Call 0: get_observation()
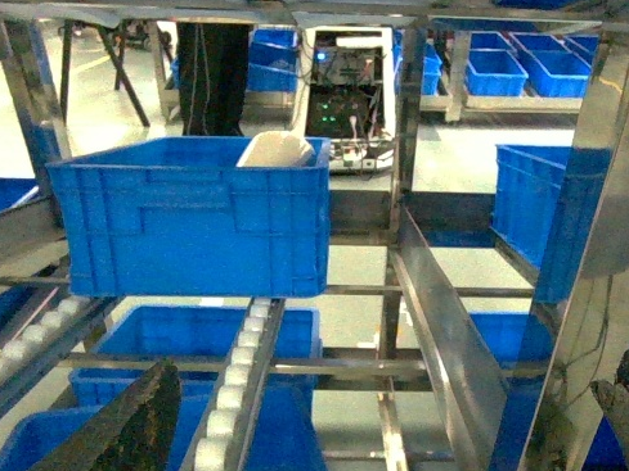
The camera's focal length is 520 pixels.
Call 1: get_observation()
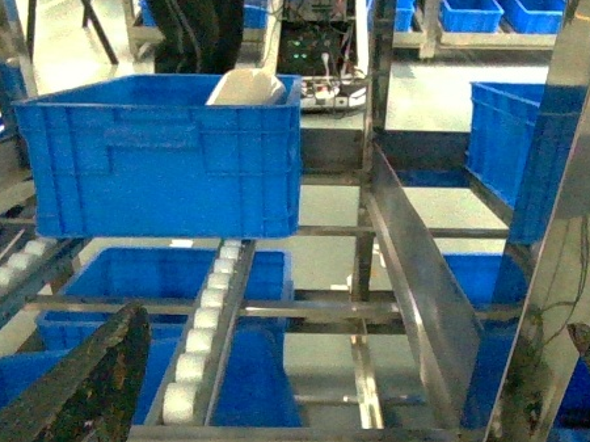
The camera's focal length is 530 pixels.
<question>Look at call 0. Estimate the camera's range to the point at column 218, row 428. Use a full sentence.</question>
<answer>The point at column 218, row 428 appears at a camera distance of 42.8 cm.</answer>
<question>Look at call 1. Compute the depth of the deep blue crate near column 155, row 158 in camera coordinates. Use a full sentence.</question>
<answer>The camera sees the deep blue crate near column 155, row 158 at a depth of 60.9 cm.</answer>
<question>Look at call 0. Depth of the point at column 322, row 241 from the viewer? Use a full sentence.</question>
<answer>Measured from the camera, the point at column 322, row 241 is 65.6 cm away.</answer>
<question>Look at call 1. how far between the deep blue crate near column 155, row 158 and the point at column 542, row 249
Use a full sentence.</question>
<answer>The real-world distance between the deep blue crate near column 155, row 158 and the point at column 542, row 249 is approximately 46.9 cm.</answer>
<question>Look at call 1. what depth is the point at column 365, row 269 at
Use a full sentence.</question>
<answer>The camera sees the point at column 365, row 269 at a depth of 117.4 cm.</answer>
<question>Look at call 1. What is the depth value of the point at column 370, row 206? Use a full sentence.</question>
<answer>The point at column 370, row 206 has a depth from the camera of 91.2 cm.</answer>
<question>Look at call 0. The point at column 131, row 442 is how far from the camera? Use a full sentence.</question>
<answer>As far as I can tell, the point at column 131, row 442 is 8.0 cm from the camera.</answer>
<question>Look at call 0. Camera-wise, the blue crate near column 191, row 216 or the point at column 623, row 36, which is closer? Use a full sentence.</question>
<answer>Of the blue crate near column 191, row 216 and the point at column 623, row 36, the lower depth value goes to the point at column 623, row 36.</answer>
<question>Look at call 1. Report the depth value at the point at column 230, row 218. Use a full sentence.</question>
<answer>The point at column 230, row 218 appears at a camera distance of 63.8 cm.</answer>
